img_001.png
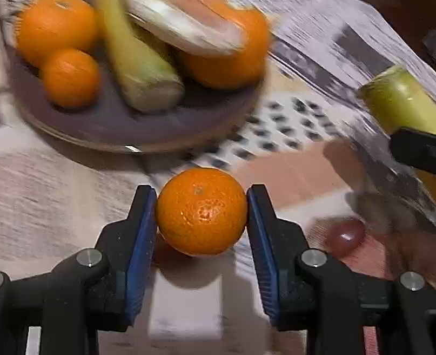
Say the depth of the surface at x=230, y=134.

21.6 cm.

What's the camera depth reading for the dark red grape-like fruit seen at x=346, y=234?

17.8 cm.

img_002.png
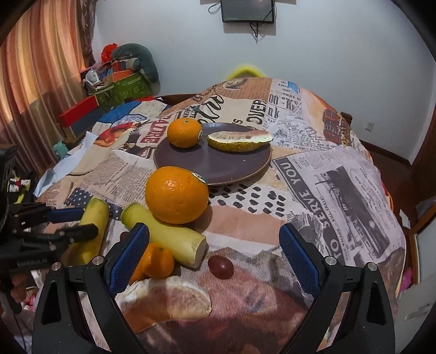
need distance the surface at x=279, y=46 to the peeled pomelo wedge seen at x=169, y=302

151.2 cm.

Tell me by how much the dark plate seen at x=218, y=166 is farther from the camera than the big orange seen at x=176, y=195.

11.1 cm.

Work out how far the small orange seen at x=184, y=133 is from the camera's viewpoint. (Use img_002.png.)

27.4 cm.

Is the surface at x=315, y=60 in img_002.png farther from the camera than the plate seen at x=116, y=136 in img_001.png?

Yes.

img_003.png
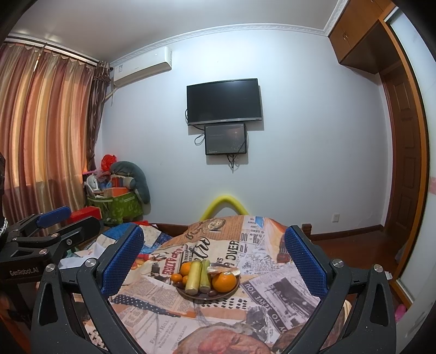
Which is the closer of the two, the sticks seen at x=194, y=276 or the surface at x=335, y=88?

The sticks seen at x=194, y=276.

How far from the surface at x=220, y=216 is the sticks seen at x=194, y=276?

134.7 cm.

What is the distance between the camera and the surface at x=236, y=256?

61.1 cm.

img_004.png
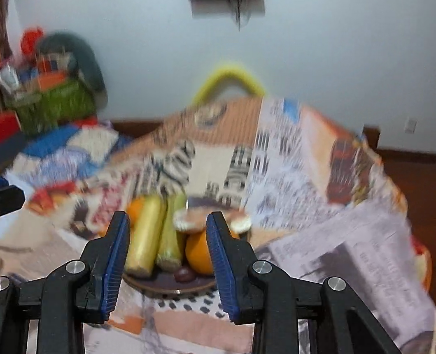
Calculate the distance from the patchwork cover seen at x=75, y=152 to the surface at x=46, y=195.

54.0 cm.

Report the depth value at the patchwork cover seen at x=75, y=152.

91.3 cm.

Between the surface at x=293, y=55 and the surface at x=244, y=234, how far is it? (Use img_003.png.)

185.6 cm.

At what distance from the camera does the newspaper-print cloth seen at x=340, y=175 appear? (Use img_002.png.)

23.1 cm.

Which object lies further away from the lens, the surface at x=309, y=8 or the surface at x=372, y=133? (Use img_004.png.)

The surface at x=309, y=8.

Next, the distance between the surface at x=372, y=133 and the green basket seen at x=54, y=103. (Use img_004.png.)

167.7 cm.

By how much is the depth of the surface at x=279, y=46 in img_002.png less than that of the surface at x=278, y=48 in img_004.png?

35.5 cm.

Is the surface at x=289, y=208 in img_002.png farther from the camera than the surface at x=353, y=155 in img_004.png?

No.

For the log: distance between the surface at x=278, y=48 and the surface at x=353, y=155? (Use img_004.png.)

97.1 cm.

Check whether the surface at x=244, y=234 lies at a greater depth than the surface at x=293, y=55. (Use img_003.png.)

No.

